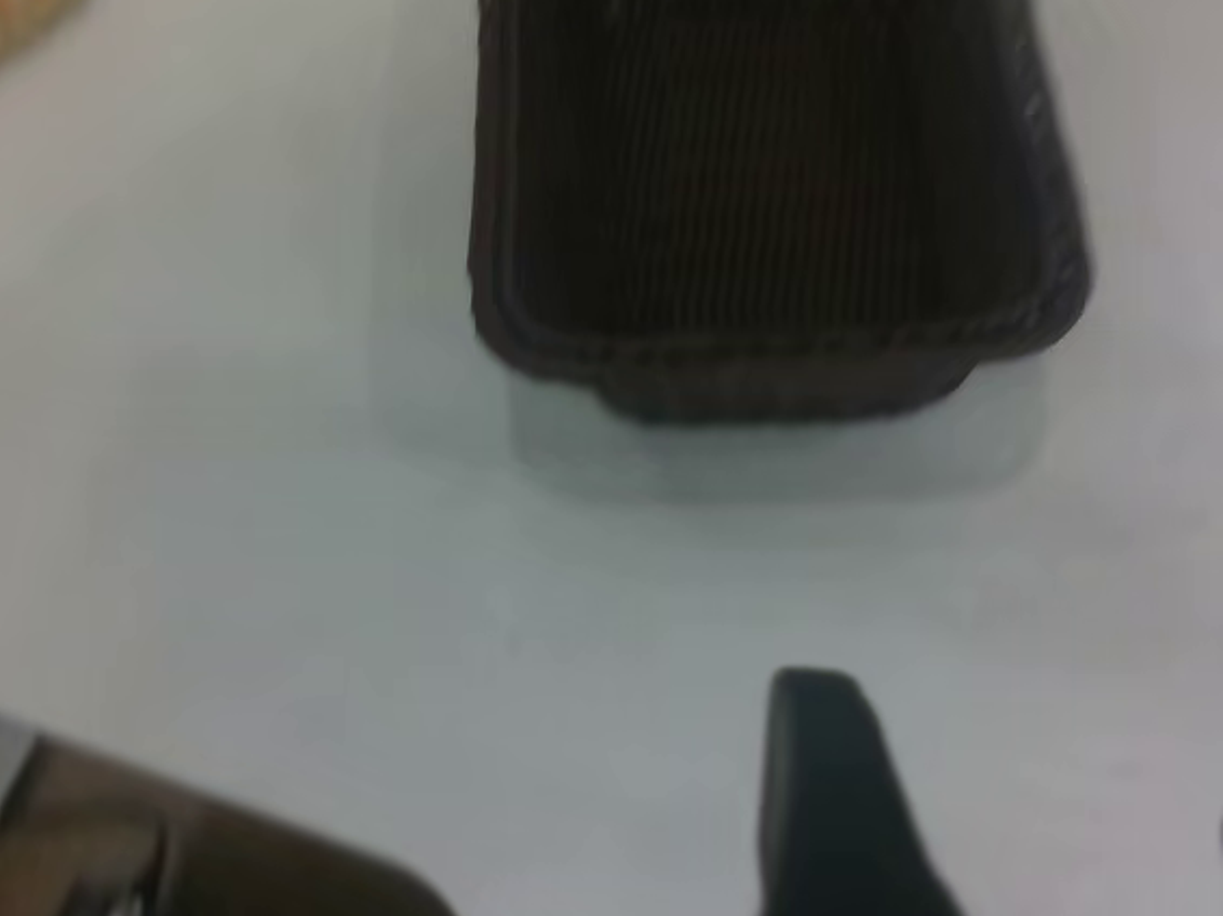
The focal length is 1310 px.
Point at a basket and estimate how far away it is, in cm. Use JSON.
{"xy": [774, 189], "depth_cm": 54.7}
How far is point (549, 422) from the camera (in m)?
0.511
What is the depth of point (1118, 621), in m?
0.448
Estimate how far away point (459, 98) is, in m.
0.598
